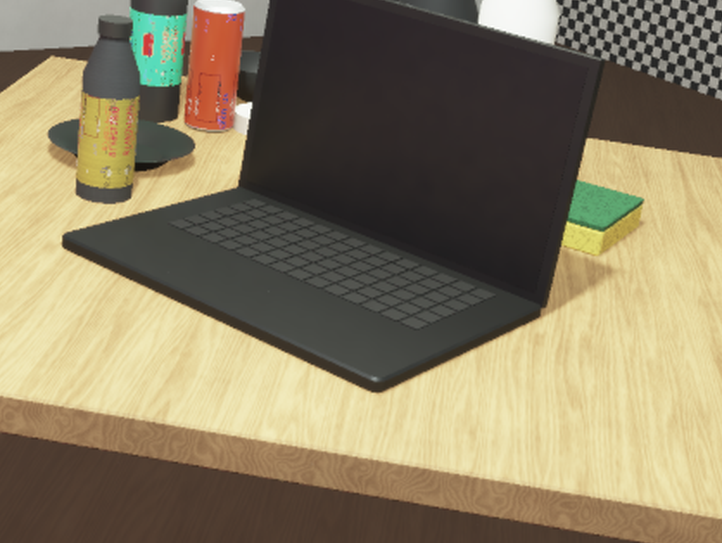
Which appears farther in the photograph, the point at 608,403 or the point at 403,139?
the point at 403,139

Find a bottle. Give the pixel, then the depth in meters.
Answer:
(109, 116), 1.271 meters

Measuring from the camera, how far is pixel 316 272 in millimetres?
1180

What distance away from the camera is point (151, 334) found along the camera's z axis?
1.062m

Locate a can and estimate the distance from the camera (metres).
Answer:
(213, 64), 1.507 metres

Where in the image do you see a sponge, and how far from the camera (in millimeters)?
(600,218), 1345 millimeters

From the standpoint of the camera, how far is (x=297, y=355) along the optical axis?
105.4cm

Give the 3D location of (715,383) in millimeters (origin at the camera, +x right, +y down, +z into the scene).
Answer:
(268, 84, 1112)

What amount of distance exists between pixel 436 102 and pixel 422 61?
37mm

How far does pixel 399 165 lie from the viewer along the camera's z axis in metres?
1.243

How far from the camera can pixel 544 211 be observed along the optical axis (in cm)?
116.6

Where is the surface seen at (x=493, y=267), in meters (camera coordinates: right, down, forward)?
(0.108, -0.004, 1.201)

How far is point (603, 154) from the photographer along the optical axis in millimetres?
1654

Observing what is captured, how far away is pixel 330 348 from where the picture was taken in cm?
105.1

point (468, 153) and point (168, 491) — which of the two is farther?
point (168, 491)

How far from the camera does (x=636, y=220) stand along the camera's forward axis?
1415 millimetres

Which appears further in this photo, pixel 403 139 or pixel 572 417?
pixel 403 139

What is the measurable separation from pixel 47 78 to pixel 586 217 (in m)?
0.664

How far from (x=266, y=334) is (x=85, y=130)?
32.3cm

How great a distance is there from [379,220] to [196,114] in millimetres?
348
